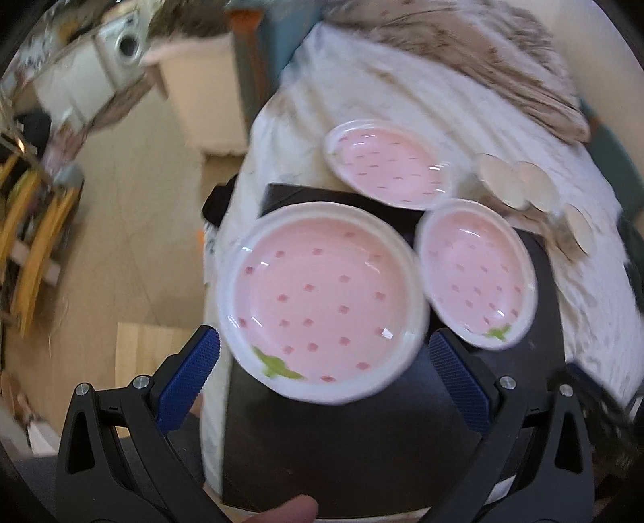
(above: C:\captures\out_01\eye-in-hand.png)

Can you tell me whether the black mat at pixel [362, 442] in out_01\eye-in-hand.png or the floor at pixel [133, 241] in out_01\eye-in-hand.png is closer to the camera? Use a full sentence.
Between the black mat at pixel [362, 442] in out_01\eye-in-hand.png and the floor at pixel [133, 241] in out_01\eye-in-hand.png, the one that comes first in depth is the black mat.
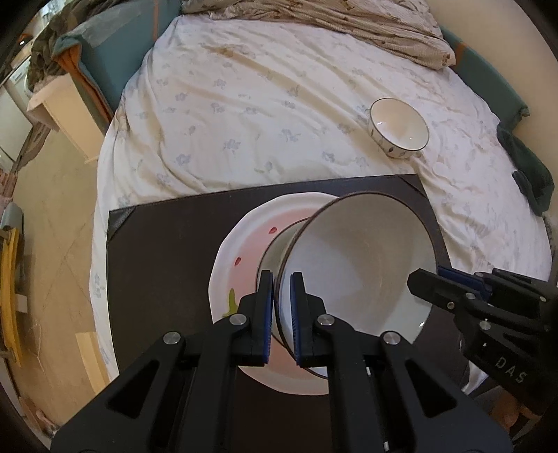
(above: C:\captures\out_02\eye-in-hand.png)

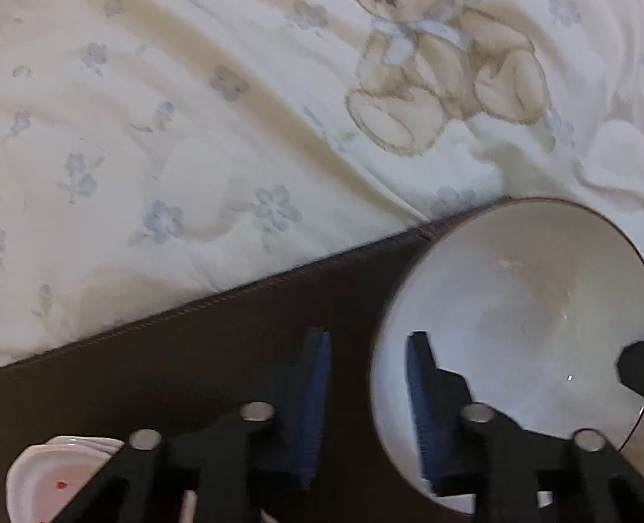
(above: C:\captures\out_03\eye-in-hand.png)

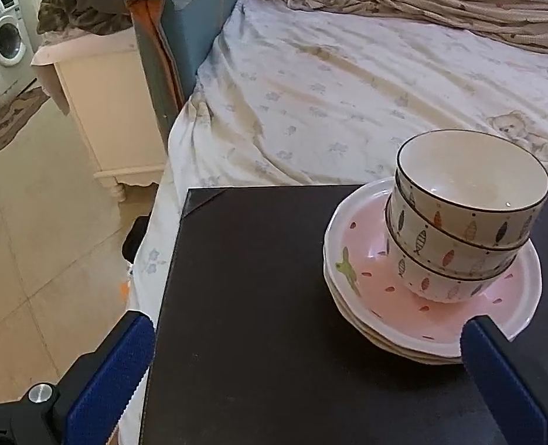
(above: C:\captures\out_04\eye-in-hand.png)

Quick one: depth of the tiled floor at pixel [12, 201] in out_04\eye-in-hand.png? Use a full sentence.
The tiled floor at pixel [12, 201] in out_04\eye-in-hand.png lies at roughly 1186 millimeters from the camera.
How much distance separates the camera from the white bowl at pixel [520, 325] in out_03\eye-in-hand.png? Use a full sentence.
The depth of the white bowl at pixel [520, 325] in out_03\eye-in-hand.png is 133 millimeters.
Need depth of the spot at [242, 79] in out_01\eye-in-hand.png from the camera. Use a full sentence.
Along the camera's viewing axis, the spot at [242, 79] in out_01\eye-in-hand.png is 339 millimeters out.
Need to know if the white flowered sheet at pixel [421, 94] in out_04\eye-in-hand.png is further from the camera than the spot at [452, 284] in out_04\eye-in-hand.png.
yes
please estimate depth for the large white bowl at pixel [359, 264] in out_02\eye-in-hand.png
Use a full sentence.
Looking through the camera, the large white bowl at pixel [359, 264] in out_02\eye-in-hand.png is about 139 millimeters away.
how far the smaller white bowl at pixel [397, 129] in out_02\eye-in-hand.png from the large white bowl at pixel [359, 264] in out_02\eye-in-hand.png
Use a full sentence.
Taking depth into account, the smaller white bowl at pixel [397, 129] in out_02\eye-in-hand.png and the large white bowl at pixel [359, 264] in out_02\eye-in-hand.png are 319 millimeters apart.
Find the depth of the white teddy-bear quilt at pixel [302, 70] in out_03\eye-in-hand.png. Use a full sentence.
From where the picture was taken, the white teddy-bear quilt at pixel [302, 70] in out_03\eye-in-hand.png is about 162 millimeters away.
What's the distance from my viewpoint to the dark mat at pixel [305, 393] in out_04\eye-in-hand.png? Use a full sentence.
The dark mat at pixel [305, 393] in out_04\eye-in-hand.png is at a depth of 245 millimeters.
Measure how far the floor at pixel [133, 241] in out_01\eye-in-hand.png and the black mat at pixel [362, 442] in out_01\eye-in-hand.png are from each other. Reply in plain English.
Straight-line distance, the floor at pixel [133, 241] in out_01\eye-in-hand.png to the black mat at pixel [362, 442] in out_01\eye-in-hand.png: 963 millimeters.
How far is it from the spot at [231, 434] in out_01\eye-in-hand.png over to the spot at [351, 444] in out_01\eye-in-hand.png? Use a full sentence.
Going straight from the spot at [231, 434] in out_01\eye-in-hand.png to the spot at [351, 444] in out_01\eye-in-hand.png covers 114 millimeters.
